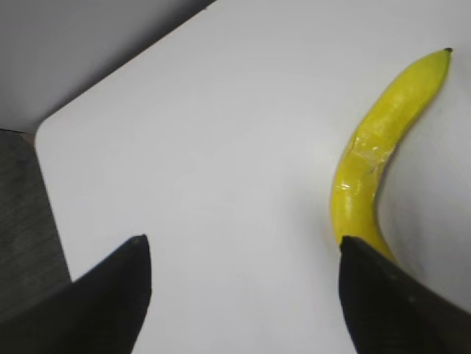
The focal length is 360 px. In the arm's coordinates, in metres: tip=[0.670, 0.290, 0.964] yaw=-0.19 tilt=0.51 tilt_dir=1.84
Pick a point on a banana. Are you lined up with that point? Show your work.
Banana: at (379, 151)
Spot straight below the gripper: (294, 227)
Error right in the picture ≈ 0.062 m
Error up in the picture ≈ 0.057 m
Picture right, in the arm's axes = (cos(yaw), sin(yaw)) = (cos(-0.19), sin(-0.19)) = (0.982, -0.189)
Picture up, in the arm's axes = (-sin(yaw), cos(yaw)) = (0.189, 0.982)
Move = error right · picture right + error up · picture up = 0.062 · (0.982, -0.189) + 0.057 · (0.189, 0.982) = (0.072, 0.044) m
Goal = tip + move = (0.670, 0.290) + (0.072, 0.044) = (0.742, 0.334) m
Distance to move = √(0.072² + 0.044²) = 0.084 m
Lined up (within 0.02 m)? 0.084 ≥ 0.02, so no
